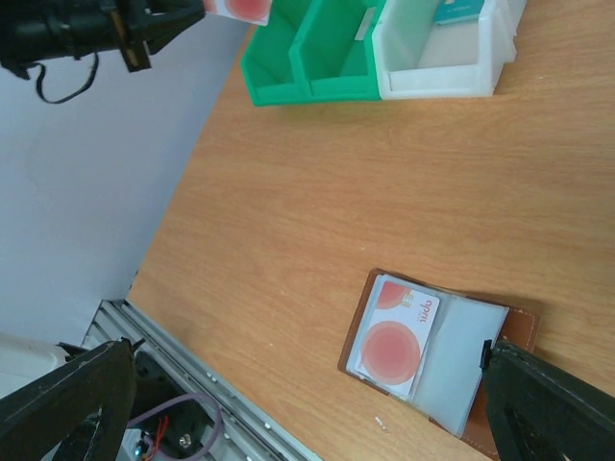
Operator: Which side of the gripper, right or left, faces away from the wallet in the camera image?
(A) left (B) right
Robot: A
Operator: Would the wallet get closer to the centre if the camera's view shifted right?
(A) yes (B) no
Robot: A
